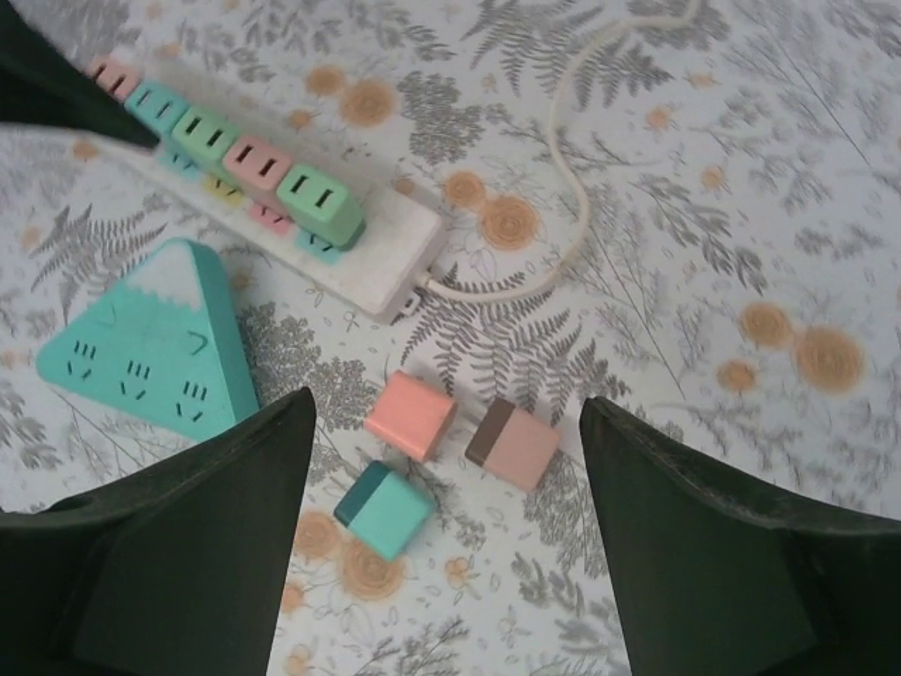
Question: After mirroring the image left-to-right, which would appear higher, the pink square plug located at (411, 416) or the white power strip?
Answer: The white power strip.

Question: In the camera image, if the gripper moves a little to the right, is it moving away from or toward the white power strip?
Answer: Away from.

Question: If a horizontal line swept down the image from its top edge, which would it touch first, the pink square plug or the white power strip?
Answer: The white power strip.

